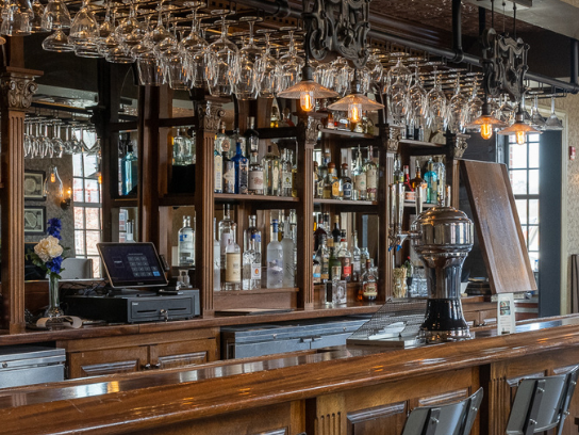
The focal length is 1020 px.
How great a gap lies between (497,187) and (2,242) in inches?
142

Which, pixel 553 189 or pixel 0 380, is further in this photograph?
pixel 553 189

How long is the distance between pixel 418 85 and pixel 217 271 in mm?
1882

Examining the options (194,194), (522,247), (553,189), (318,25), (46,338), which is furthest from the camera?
(553,189)

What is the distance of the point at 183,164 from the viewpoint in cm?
587

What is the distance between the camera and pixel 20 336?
4.42m

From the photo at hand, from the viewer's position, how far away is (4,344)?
4.38 m

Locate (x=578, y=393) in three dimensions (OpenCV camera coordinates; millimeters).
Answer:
(1335, 814, 4625)

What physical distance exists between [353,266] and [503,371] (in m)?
2.95

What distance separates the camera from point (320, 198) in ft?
21.1

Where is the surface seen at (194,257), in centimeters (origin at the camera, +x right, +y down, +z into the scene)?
(-54, 23, 585)

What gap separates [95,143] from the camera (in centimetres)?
564

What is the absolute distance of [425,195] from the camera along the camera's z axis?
7322mm

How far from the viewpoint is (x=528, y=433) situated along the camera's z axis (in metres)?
3.09

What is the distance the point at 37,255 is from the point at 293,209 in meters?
1.86

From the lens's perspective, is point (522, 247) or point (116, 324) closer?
point (116, 324)

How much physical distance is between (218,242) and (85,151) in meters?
0.99

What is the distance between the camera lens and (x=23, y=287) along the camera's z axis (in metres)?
4.78

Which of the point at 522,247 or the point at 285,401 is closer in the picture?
the point at 285,401

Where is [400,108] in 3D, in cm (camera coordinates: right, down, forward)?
(52, -51, 478)

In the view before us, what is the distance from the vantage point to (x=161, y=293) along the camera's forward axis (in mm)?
5187

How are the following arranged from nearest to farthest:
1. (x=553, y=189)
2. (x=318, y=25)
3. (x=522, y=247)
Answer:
(x=318, y=25)
(x=522, y=247)
(x=553, y=189)

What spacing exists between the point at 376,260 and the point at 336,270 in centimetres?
66
